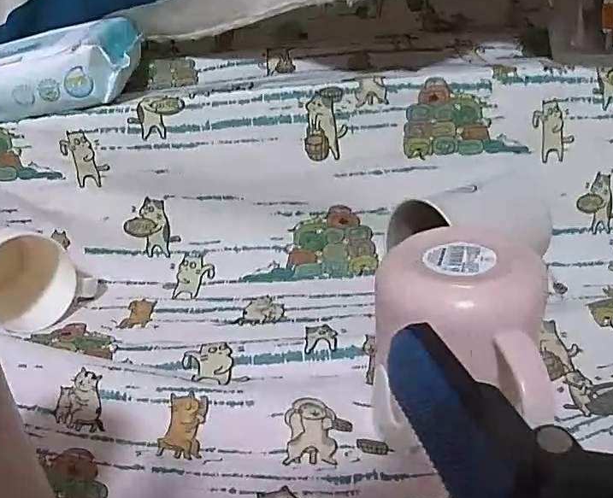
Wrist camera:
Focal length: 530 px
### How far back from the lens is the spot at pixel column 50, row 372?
roughly 0.294m

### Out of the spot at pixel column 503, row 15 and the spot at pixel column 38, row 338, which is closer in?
the spot at pixel column 38, row 338

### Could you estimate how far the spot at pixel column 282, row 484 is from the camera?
roughly 0.233m

